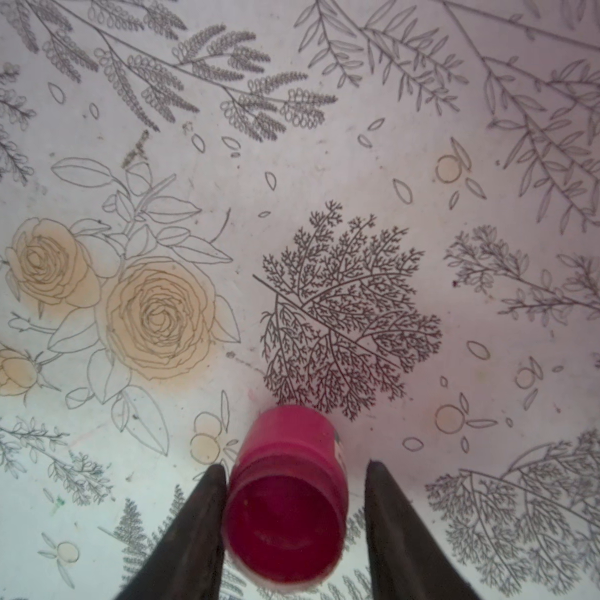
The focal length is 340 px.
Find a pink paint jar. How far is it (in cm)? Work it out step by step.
Pixel: (287, 498)
Endpoints: (229, 489), (347, 508)
Size in the image = √((347 − 229)² + (508 − 489)²) = 120 px
Real size ≈ 2.8 cm
Distance = focal length × real size / size in the image = 340 × 2.8 / 120 = 7.9 cm
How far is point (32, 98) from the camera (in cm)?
9.8
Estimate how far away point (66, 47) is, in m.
0.096
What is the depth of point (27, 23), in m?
0.095
